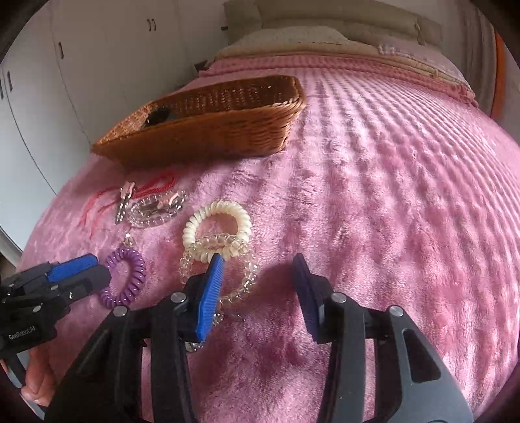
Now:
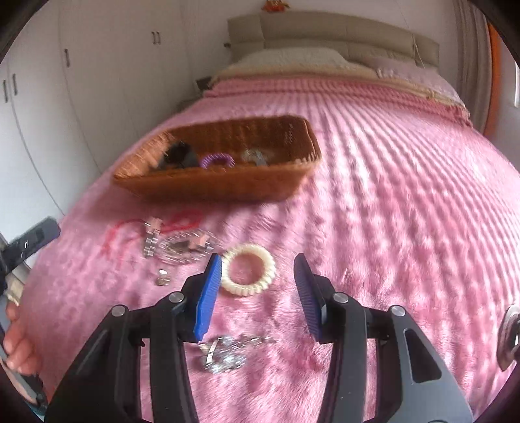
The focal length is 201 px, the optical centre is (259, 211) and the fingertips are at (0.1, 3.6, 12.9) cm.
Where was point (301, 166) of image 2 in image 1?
[280, 106]
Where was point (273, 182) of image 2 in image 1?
[253, 130]
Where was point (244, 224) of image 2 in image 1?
[219, 180]
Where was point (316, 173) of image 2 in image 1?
[306, 128]
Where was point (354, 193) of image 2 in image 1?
[350, 148]
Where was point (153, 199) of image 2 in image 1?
[132, 166]
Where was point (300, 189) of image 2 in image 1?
[286, 142]
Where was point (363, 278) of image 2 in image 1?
[364, 239]
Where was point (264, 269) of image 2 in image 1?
[238, 230]
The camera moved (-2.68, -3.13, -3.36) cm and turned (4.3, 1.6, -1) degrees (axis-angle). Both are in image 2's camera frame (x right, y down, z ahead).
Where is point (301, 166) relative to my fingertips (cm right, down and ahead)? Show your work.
Match in image 1: (280, 106)
Lens distortion: too large to triangulate
Estimated depth ≈ 19.3 cm
Right of the camera ≈ 4.2 cm
Down from the camera ≈ -4.5 cm
From the fingertips = (right, down, depth) − fingertips = (4.2, -4.5, 19.3) − (0.1, 3.6, 12.9) = (4.1, -8.1, 6.4) cm
Between the fingers? no
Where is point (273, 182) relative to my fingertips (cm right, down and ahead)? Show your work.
Match in image 1: (253, 130)
Lens distortion: too large to triangulate
Estimated depth ≈ 21.1 cm
Right of the camera = (x − centre x) × depth / focal length = (273 − 259) × 21.1 / 201 = 1.5 cm
Down from the camera = (y − centre y) × depth / focal length = (182 − 211) × 21.1 / 201 = -3.0 cm
From the fingertips = (right, down, depth) − fingertips = (1.5, -3.0, 21.1) − (0.1, 3.6, 12.9) = (1.4, -6.6, 8.2) cm
Between the fingers? no
